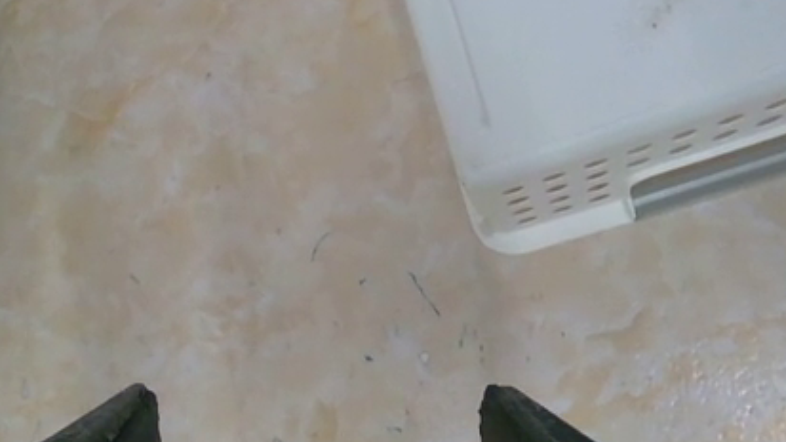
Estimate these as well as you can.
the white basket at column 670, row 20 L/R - right
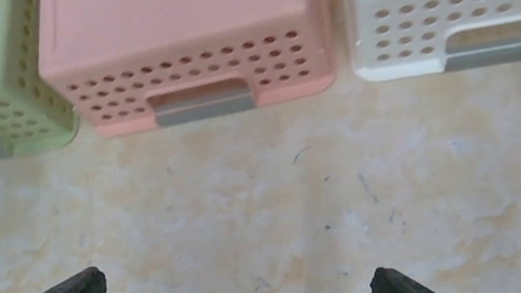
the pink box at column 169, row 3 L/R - left
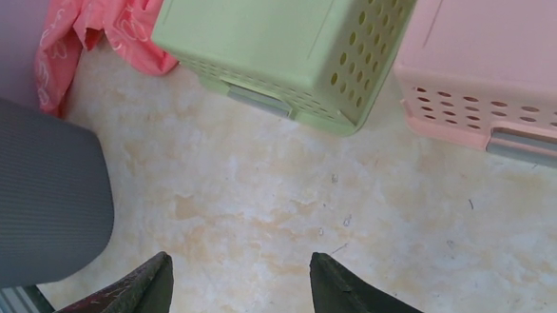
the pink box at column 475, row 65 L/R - right
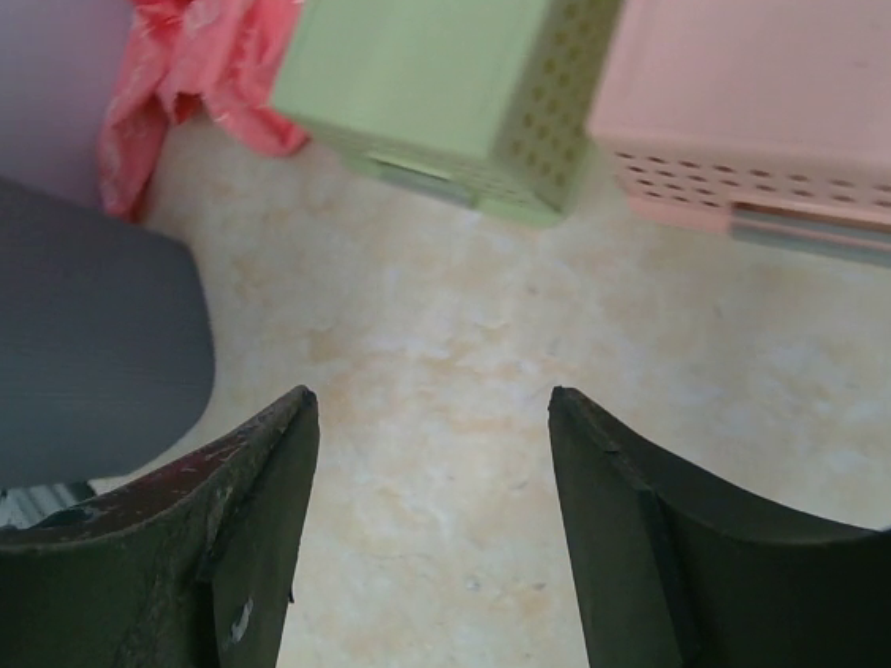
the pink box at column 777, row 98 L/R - right
